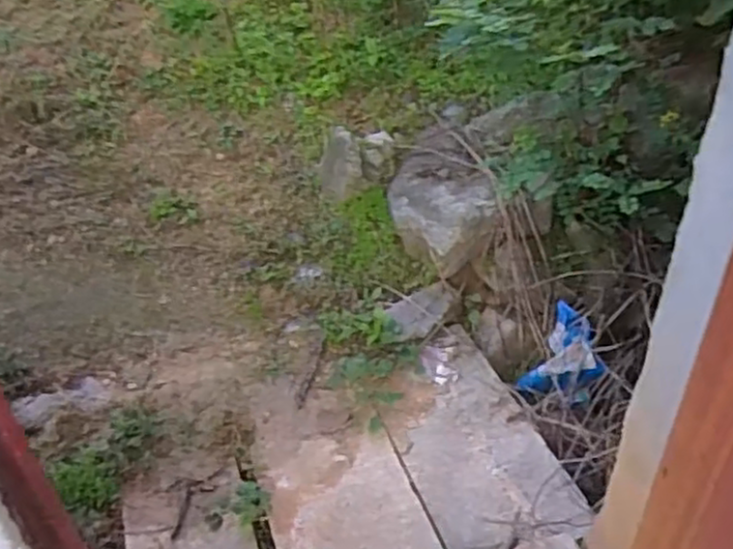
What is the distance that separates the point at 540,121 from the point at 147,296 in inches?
45.83

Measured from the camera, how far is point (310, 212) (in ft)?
6.89

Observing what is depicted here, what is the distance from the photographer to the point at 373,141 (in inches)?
85.74

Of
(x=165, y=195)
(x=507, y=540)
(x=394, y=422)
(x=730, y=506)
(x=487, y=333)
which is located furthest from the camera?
(x=165, y=195)

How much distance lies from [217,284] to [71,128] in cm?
79.0

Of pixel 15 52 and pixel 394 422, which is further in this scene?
pixel 15 52

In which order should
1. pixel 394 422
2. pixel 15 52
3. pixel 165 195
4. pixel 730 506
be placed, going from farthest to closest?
pixel 15 52, pixel 165 195, pixel 394 422, pixel 730 506

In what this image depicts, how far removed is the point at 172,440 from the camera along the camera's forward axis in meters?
1.63

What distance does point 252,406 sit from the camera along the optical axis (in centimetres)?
169.9

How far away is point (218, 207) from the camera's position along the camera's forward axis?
2.17 metres

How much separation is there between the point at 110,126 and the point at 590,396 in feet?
5.54

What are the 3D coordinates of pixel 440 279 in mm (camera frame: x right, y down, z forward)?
(193, 14, 1863)

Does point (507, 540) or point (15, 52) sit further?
point (15, 52)

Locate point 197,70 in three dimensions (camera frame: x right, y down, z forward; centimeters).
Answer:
(-58.8, -71.2, 248.9)

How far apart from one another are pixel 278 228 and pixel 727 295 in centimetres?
152.5

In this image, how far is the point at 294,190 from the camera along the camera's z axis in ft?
7.13

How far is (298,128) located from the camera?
2316mm

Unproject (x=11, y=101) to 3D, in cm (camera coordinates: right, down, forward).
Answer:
(-116.9, -57.1, 235.1)

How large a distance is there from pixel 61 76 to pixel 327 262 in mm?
1197

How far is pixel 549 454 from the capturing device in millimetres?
1512

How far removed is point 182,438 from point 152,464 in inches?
3.42

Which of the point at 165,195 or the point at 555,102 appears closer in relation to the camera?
the point at 555,102

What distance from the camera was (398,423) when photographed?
163.9 cm
